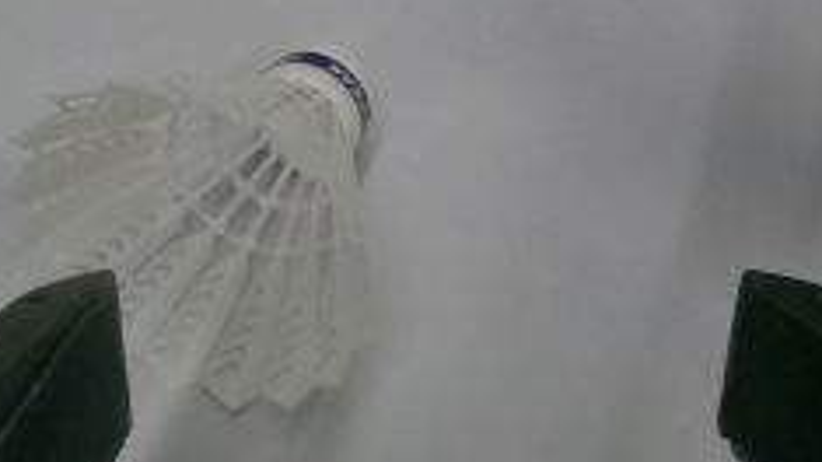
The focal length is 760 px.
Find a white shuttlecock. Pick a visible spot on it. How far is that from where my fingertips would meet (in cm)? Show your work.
Where the fingertips would meet: at (420, 309), depth ≈ 11.2 cm
White shuttlecock: at (187, 180), depth ≈ 16.8 cm
Forward = object depth - fingertip depth = 16.8 - 11.2 = 5.6 cm
Right of the fingertips ≈ -4.6 cm
Down from the fingertips ≈ -2.5 cm
Total distance = sqrt(forward^2 + right^2 + down^2) = sqrt(5.6^2 + (-4.6)^2 + (-2.5)^2) = 7.7 cm
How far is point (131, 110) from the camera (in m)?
0.171
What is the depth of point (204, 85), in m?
0.182
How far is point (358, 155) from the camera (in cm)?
18.5
